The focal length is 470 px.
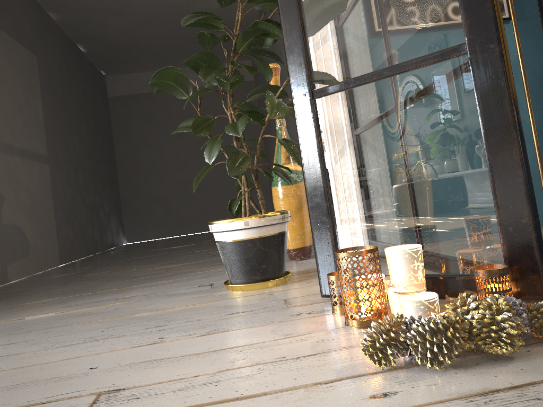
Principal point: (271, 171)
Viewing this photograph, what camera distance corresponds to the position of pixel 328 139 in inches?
58.3

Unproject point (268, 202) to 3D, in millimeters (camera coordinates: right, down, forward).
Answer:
(-62, 555, 8474)

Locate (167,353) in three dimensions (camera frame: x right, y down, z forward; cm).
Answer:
(-26, 46, 118)

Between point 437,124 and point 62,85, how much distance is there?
5.59 metres

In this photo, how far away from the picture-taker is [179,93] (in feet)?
6.77

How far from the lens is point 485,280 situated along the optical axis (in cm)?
117

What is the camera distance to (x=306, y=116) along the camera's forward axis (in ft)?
4.98

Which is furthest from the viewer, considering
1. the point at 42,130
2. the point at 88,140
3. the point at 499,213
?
the point at 88,140

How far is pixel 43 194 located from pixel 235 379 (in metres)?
4.44

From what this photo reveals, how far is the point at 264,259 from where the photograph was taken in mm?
1887

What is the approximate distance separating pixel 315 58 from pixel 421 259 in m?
0.76

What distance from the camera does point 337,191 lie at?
1.47m

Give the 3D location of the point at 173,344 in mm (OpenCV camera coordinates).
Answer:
(-261, 461, 1251)

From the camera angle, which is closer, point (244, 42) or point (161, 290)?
point (244, 42)

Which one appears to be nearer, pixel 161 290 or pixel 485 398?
pixel 485 398

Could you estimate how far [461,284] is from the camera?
123 centimetres

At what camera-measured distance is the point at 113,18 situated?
6.08 meters

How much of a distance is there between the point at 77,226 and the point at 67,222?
369mm

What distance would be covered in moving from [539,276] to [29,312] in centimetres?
202

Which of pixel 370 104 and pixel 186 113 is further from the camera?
pixel 186 113

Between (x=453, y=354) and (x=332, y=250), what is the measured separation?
68 cm

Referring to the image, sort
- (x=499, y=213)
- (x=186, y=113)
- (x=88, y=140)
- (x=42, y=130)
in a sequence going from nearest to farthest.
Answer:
(x=499, y=213), (x=42, y=130), (x=88, y=140), (x=186, y=113)

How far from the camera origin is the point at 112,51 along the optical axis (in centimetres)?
722
